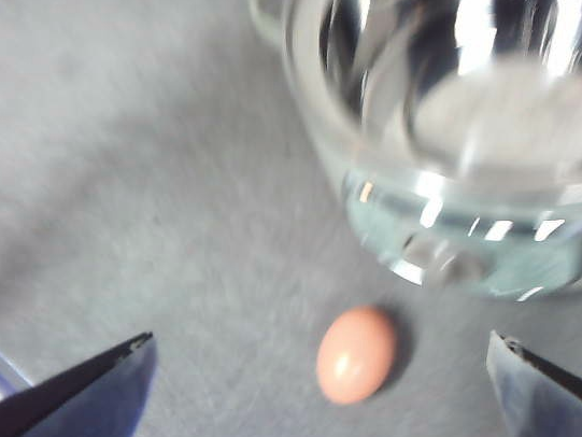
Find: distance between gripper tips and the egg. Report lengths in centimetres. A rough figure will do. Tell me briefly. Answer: The egg is located 14cm from the end effector's fingertips.
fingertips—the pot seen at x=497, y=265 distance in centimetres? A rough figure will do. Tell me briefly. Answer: The pot lies roughly 12cm from the fingertips.
